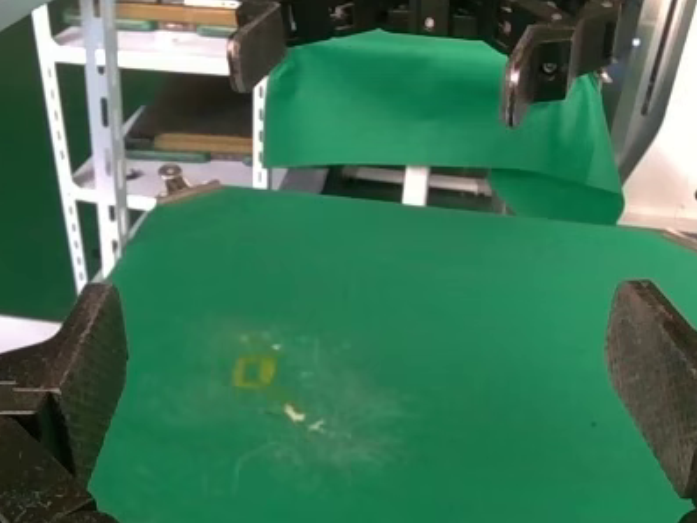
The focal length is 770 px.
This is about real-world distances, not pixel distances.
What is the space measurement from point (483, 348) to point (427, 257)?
0.148 meters

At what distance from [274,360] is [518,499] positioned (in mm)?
224

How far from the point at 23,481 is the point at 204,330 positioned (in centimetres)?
57.8

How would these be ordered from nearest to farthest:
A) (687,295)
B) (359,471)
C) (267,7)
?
(267,7) → (359,471) → (687,295)

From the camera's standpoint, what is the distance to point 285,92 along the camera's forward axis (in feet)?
4.489

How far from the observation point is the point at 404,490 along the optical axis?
0.548 metres

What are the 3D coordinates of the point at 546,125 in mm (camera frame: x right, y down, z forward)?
(367, -253, 1435)

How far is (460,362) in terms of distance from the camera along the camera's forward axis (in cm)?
67.3

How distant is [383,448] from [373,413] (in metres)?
0.038

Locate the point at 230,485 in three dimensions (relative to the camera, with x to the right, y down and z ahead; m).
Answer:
(-0.083, 0.157, 0.533)

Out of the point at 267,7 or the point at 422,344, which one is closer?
the point at 267,7

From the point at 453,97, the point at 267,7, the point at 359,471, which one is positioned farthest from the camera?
the point at 453,97

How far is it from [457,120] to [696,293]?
0.699m

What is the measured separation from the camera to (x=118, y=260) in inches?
29.21

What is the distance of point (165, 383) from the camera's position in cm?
60.9

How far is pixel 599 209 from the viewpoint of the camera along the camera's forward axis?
1.453m

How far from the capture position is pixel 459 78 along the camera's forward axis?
137.2 cm

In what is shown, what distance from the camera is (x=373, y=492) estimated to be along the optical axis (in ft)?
1.782

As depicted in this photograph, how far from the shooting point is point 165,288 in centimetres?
71.3

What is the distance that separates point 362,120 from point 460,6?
1.070 meters

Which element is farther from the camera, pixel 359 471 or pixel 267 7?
pixel 359 471

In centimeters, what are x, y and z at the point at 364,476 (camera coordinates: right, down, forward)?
(1.1, 15.5, 55.4)
